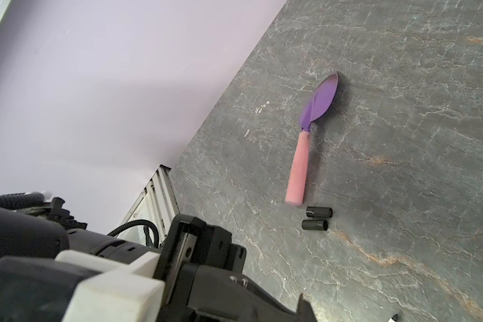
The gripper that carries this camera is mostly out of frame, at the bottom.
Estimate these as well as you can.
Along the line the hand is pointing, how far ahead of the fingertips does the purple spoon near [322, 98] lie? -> 34.0 centimetres.
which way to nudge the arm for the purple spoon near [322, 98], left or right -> Right.
